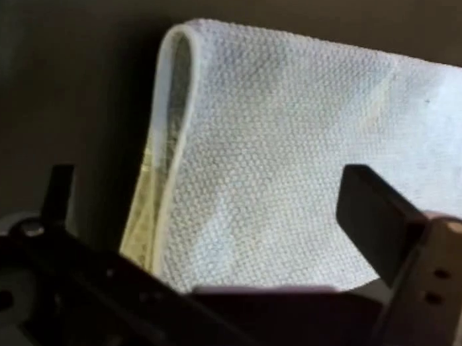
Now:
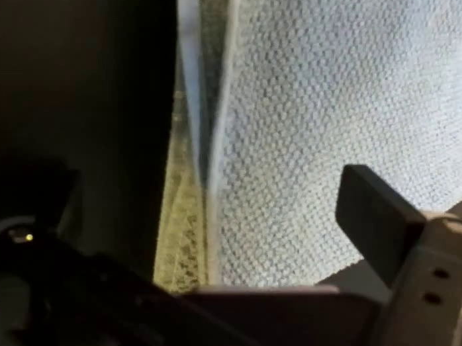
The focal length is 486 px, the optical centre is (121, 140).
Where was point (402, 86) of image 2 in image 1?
[332, 171]
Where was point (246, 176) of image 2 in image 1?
[189, 221]
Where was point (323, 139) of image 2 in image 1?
[259, 202]
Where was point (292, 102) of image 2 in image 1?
[236, 170]
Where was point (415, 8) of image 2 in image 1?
[348, 111]
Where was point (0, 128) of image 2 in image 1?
[16, 157]
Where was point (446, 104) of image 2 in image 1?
hidden
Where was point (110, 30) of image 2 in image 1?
[104, 100]
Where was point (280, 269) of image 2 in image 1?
hidden
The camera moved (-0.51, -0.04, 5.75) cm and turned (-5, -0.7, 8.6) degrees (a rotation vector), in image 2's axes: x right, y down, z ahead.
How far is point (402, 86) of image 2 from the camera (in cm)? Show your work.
In image 1: (332, 171)
Lens distortion: small
Corrected for the turn = (332, 171) rotated by (5, 0.7, -8.6) degrees = (338, 96)
Shift in x = 338 − 402 = -64 px
Pixels from centre = 338 − 121 = 217 px
Depth = (focal length × move right − pixels from centre × move ahead) / shift = (486 × (-0.51) − 217 × 5.75) / (-64) = (-247.86 − 1247.75) / (-64) = -1495.61 / (-64) = 23.4 cm
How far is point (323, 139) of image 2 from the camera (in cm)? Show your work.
In image 1: (259, 202)
Lens distortion: small
Corrected for the turn = (259, 202) rotated by (5, 0.7, -8.6) degrees = (269, 138)
Shift in x = 269 − 323 = -54 px
Pixels from centre = 269 − 121 = 148 px
Depth = (focal length × move right − pixels from centre × move ahead) / shift = (486 × (-0.51) − 148 × 5.75) / (-54) = (-247.86 − 851) / (-54) = -1098.86 / (-54) = 20.3 cm
